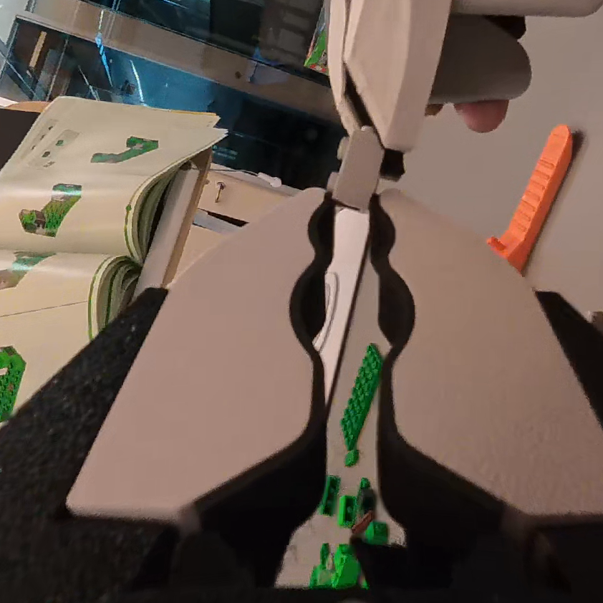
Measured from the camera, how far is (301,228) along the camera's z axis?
0.110 metres

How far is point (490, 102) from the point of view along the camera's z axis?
0.500 ft

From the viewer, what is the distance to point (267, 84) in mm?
3963

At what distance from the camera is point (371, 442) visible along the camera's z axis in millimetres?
357

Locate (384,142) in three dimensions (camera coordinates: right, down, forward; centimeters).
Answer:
(1.8, -3.4, 11.3)

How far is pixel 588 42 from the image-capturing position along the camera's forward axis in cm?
21.9

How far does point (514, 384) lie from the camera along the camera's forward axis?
0.256ft

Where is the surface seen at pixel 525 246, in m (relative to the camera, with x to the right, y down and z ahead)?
(0.092, -0.025, 0.225)

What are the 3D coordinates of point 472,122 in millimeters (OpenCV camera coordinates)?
(50, -53, 156)

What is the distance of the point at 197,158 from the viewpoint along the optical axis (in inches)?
21.40

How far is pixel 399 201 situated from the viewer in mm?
117

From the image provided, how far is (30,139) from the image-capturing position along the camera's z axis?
57.2cm
